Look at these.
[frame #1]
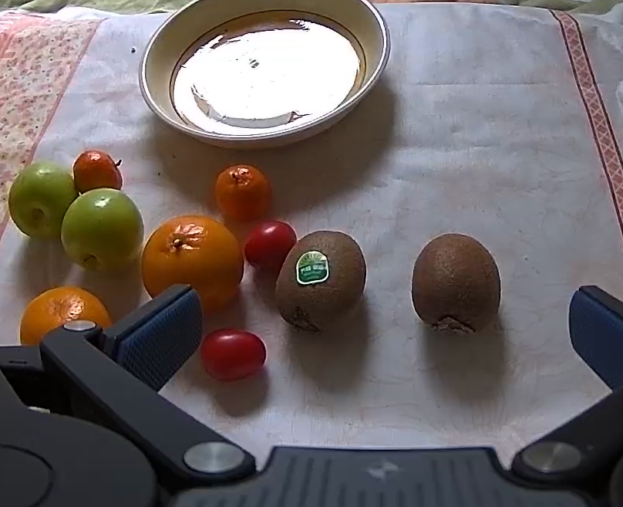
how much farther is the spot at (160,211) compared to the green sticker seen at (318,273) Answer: ~80mm
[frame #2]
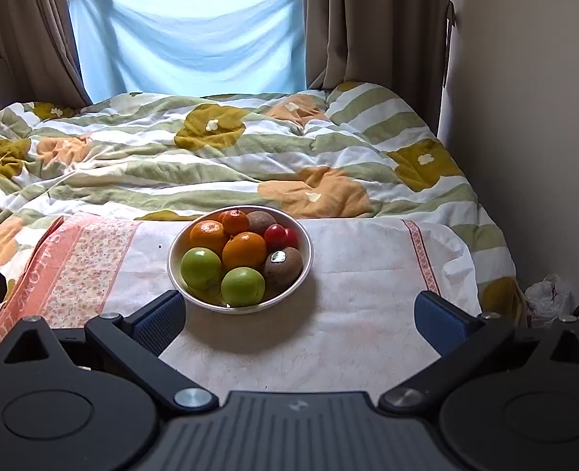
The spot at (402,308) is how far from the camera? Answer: ~448mm
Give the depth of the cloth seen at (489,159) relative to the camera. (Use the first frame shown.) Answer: ~392mm
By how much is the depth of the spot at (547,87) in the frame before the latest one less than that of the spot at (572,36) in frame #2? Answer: 144mm
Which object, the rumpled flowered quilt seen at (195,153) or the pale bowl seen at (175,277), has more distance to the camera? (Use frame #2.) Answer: the rumpled flowered quilt
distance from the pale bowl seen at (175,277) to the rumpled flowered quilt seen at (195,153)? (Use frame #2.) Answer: ~717mm
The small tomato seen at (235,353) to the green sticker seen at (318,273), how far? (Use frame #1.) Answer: ~65mm
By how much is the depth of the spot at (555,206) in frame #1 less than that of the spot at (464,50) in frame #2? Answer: 784mm
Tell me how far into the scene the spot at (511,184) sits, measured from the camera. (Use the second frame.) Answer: ~970mm
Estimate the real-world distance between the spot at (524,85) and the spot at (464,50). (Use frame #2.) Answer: ~433mm
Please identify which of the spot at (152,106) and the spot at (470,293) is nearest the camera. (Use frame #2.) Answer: the spot at (470,293)
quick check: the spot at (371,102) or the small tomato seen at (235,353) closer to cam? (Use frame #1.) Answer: the small tomato seen at (235,353)
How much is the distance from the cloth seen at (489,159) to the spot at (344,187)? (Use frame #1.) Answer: ~105mm
